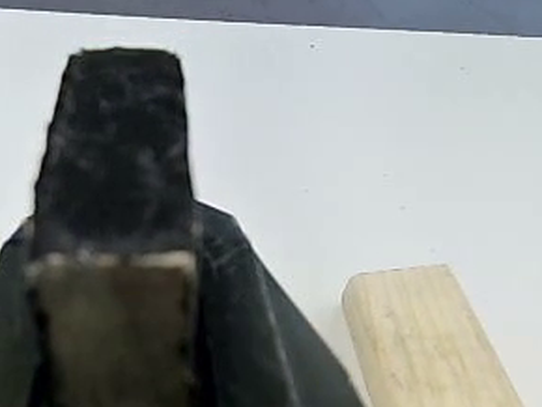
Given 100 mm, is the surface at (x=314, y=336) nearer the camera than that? yes
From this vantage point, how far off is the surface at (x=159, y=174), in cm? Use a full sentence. From the lens, the surface at (x=159, y=174) is about 5.9 cm away.
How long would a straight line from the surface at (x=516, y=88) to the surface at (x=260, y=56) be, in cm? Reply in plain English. Straight-line distance, the surface at (x=516, y=88) to the surface at (x=260, y=56): 16.0 cm.
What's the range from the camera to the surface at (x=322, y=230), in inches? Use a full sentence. The camera sees the surface at (x=322, y=230) at a depth of 10.3 in.
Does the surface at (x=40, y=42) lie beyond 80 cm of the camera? no
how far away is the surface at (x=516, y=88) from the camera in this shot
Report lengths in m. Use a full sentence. The camera is separated from the surface at (x=516, y=88) by 0.399 m.
